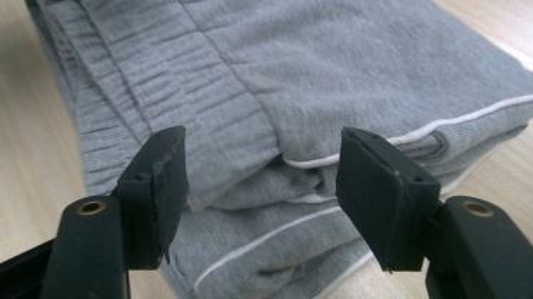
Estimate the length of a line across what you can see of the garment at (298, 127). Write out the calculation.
Physical size ≈ 19.2 cm
Opposite edges: (77, 127), (525, 127)
Size in the image = 525 - 77 = 448 px
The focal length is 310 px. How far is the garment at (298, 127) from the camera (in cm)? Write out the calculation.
Depth = focal length × physical size / size in the image = 310 × 19.2 / 448 = 13.3 cm
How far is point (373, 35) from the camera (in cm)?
14.7
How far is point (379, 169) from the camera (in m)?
0.076
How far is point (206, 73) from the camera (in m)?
0.135
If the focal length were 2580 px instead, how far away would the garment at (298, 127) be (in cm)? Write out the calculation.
Depth = focal length × physical size / size in the image = 2580 × 19.2 / 448 = 110.6 cm
